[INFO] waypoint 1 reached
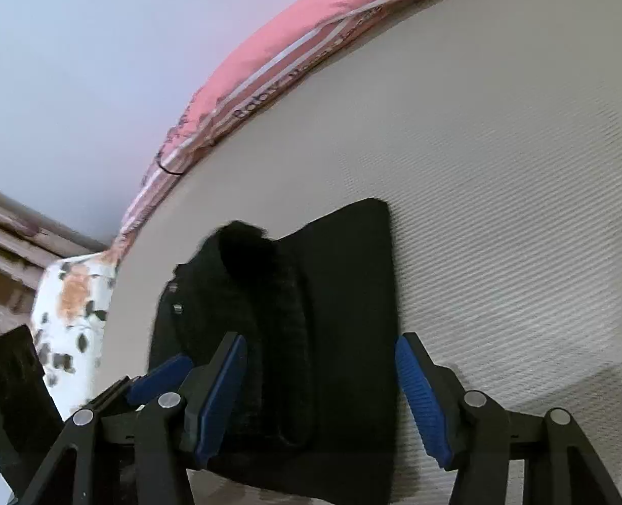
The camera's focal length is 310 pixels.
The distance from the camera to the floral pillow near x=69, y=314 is 0.674 m.
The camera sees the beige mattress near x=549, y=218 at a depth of 0.135 m.
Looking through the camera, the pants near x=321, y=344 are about 0.204 m away.
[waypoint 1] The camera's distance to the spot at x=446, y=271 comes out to 0.170 m.
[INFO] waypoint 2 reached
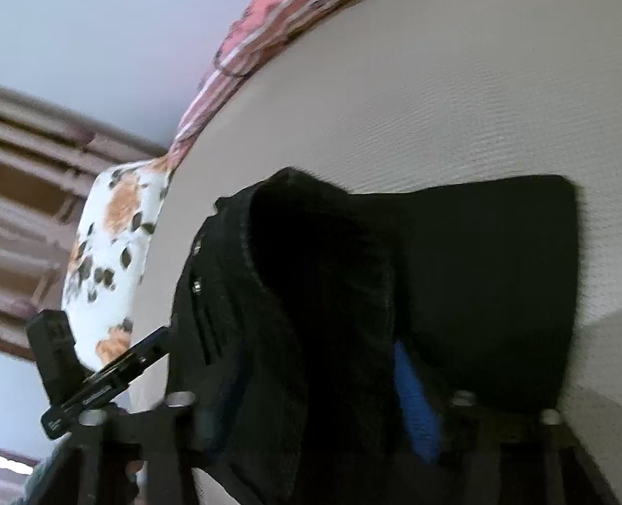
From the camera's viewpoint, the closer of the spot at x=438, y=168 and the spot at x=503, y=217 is the spot at x=503, y=217.
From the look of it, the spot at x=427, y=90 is 0.157 m from the camera.
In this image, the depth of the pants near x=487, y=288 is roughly 0.103 m.
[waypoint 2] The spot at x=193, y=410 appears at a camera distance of 0.074 m.
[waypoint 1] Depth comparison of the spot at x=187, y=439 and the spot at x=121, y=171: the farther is the spot at x=121, y=171.
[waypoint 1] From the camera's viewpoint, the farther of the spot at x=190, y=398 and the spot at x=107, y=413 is the spot at x=107, y=413.
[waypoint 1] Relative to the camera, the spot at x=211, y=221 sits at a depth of 0.404 m.
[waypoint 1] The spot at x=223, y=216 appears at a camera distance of 0.382 m.
